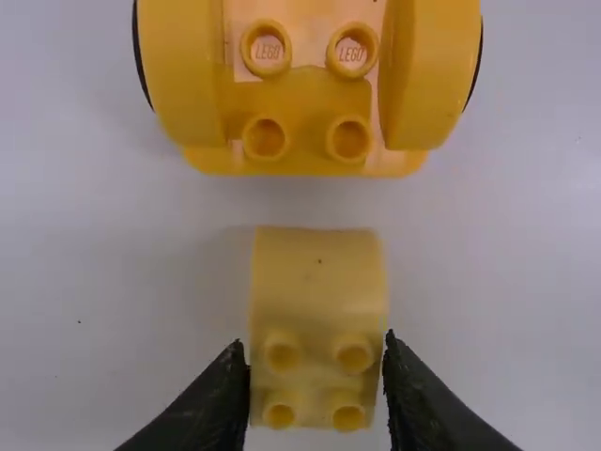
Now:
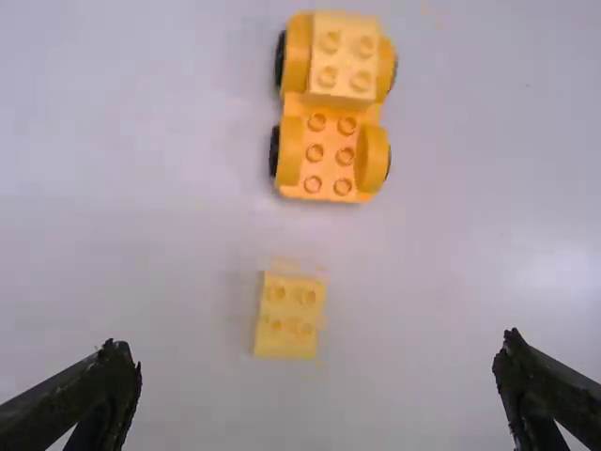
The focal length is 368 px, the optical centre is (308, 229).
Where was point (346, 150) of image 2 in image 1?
[349, 38]
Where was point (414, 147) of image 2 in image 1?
[535, 16]
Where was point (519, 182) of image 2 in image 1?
out of view
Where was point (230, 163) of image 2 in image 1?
[98, 97]
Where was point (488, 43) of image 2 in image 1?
out of view
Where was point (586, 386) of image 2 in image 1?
on the gripper
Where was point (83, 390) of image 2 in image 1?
on the gripper
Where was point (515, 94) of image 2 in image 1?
out of view
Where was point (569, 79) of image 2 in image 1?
out of view
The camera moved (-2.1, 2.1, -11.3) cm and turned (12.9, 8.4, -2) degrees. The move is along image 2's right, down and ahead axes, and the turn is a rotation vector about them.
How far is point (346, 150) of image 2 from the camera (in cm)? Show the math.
In image 1: (349, 38)
Lens distortion: small
Without the rotation = (349, 38) rotated by (-12.9, -8.4, 2) degrees = (298, 135)
Parallax in x = 298 − 346 = -48 px
Pixels from centre = 298 − 308 = -10 px
Depth = (focal length × move right − pixels from centre × move ahead) ÷ parallax = (368 × (-2.1) − (-10) × (-11.3)) ÷ (-48) = (-772.8 − 113) ÷ (-48) = -885.8 ÷ (-48) = 18.5 cm
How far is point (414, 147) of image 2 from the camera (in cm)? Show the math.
In image 1: (535, 16)
Lens distortion: small
Without the rotation = (535, 16) rotated by (-12.9, -8.4, 2) degrees = (455, 132)
Parallax in x = 455 − 414 = 41 px
Pixels from centre = 455 − 308 = 147 px
Depth = (focal length × move right − pixels from centre × move ahead) ÷ parallax = (368 × (-2.1) − 147 × (-11.3)) ÷ 41 = (-772.8 − (-1661.1)) ÷ 41 = 888.3 ÷ 41 = 21.7 cm
